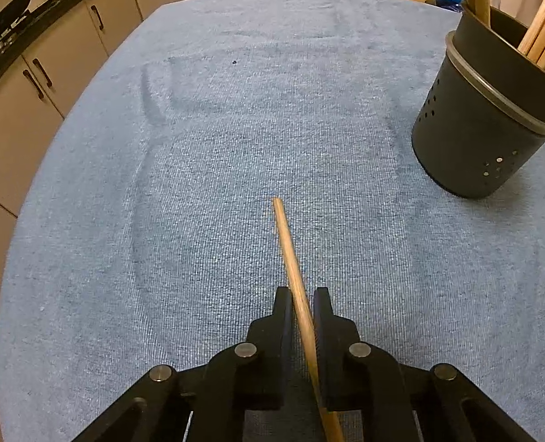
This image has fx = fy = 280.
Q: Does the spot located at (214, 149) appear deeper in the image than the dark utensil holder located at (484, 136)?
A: yes
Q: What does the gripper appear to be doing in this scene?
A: It seems to be picking up or setting down an item on the surface.
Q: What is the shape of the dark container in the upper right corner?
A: It is a rounded, cup-like shape with an open top.
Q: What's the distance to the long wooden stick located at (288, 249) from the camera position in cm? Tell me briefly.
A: About 13.9 centimetres.
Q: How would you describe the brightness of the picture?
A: Evenly lit, with soft shadows
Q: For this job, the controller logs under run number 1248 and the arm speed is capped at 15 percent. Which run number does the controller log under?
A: The controller logs under run number 1248.
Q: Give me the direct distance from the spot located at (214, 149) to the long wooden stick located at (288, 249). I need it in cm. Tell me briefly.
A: approx 8.4 centimetres
